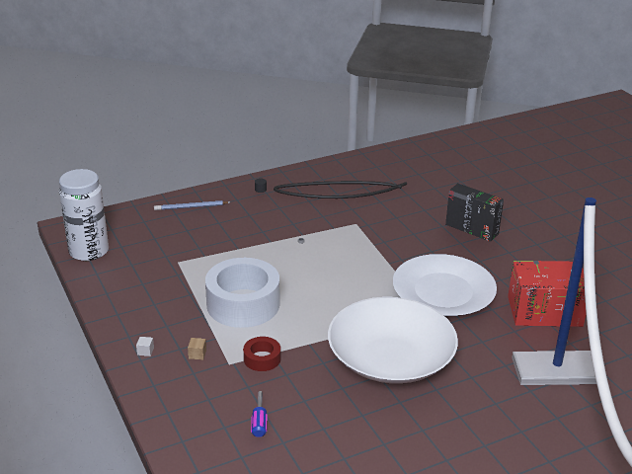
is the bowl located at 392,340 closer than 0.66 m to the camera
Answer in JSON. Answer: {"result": false}
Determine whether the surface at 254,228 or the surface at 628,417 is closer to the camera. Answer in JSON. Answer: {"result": "surface at 628,417"}
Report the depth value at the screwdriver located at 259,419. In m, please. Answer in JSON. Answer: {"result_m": 1.2}
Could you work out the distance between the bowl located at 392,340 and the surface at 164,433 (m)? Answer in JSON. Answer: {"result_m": 0.4}
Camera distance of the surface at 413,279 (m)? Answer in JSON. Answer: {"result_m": 1.5}
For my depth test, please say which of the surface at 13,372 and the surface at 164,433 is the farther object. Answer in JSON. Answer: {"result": "surface at 13,372"}
